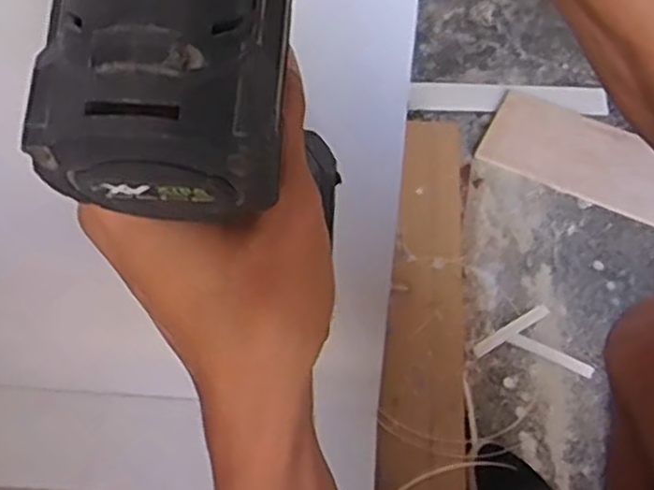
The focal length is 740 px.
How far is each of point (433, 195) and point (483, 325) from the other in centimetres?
20.4

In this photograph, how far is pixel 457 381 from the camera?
0.934m

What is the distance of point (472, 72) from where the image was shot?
130.0 centimetres

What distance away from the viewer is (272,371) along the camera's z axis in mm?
241

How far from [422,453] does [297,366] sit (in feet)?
2.174

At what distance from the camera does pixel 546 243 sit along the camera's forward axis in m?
1.097

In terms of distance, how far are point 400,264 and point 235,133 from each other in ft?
2.705

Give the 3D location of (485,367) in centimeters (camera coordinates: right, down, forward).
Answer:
(21.5, 16.7, 99.6)

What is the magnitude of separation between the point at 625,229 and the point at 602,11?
0.870 meters

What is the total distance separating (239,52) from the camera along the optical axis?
0.606 feet

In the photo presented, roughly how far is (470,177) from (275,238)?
0.980 m

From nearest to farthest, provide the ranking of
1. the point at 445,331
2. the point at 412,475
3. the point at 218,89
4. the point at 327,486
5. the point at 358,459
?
the point at 218,89 < the point at 327,486 < the point at 358,459 < the point at 412,475 < the point at 445,331

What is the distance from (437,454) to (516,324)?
251 mm

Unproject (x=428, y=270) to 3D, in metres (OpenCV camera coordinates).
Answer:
(0.140, 0.035, 1.008)

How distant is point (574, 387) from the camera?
983 millimetres

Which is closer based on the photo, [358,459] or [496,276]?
[358,459]

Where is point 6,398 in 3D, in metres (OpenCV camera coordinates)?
(-0.348, 0.167, 0.807)

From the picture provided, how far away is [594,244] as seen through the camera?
1.097 meters

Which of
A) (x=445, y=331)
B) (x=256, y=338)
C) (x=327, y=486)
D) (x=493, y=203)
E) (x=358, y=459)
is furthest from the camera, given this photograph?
(x=493, y=203)

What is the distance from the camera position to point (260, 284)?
0.767 feet

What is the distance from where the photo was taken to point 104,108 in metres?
0.171

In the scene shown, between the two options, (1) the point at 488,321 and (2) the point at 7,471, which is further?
(1) the point at 488,321
